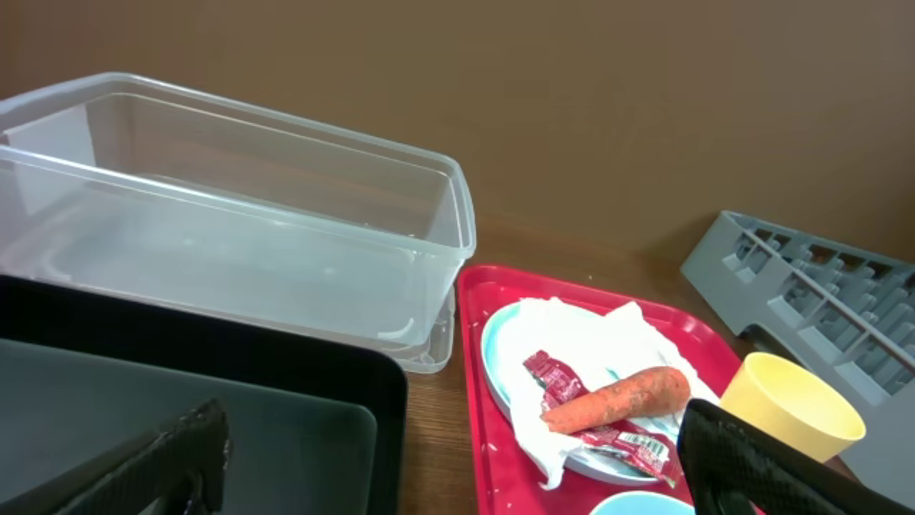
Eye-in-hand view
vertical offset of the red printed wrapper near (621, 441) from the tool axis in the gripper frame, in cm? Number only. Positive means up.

-17.8

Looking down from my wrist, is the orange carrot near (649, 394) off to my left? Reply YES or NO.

NO

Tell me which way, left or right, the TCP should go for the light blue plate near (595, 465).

right

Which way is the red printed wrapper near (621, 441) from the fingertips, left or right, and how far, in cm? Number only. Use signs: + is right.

+11.2

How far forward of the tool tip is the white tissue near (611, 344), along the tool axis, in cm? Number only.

26.8

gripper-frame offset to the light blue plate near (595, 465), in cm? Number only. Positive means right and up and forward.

(+8.7, -17.4, +13.4)

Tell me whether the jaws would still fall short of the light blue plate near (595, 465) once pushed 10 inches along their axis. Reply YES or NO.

NO

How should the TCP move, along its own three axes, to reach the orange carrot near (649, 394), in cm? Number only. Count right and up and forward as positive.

(+14.4, -17.1, +19.6)

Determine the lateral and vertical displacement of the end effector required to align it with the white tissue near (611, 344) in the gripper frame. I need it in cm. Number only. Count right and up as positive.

(+13.7, -17.8)

